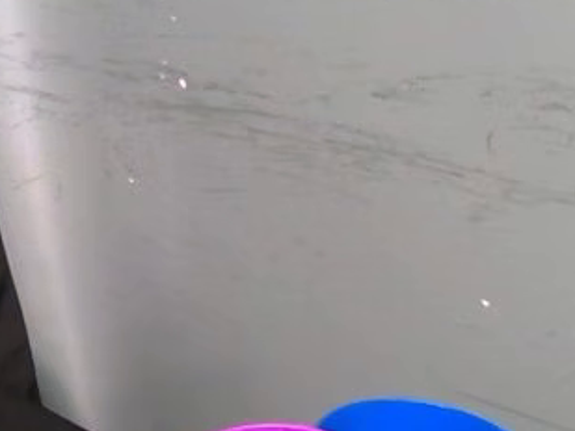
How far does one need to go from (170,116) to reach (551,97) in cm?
36.8

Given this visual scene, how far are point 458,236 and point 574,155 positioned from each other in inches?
4.21

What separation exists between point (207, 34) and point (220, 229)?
0.621 feet

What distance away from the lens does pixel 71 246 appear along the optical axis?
911 mm

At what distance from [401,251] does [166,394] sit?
412mm

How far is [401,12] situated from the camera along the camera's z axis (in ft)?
1.88

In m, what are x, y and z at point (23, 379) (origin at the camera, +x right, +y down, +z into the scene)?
(-0.328, 0.203, 0.868)

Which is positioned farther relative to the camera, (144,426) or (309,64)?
(144,426)

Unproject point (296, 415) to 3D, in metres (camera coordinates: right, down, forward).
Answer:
(0.010, 0.213, 0.766)

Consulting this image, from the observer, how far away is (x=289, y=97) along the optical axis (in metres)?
0.65

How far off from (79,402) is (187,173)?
46.3 cm

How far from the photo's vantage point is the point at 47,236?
0.93m

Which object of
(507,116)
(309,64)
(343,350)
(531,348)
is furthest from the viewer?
(343,350)

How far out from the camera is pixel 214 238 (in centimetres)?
75.5

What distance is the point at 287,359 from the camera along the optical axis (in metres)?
0.75

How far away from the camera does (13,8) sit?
2.751ft

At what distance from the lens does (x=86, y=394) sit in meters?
1.01

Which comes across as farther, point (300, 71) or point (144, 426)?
point (144, 426)

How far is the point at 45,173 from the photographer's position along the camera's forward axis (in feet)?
2.96

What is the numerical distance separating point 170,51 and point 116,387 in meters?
0.47

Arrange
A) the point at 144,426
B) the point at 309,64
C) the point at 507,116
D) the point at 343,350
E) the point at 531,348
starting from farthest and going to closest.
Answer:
1. the point at 144,426
2. the point at 343,350
3. the point at 309,64
4. the point at 531,348
5. the point at 507,116

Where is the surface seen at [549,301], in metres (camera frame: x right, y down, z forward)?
(0.195, 0.066, 0.564)

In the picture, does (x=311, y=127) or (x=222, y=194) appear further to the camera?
(x=222, y=194)
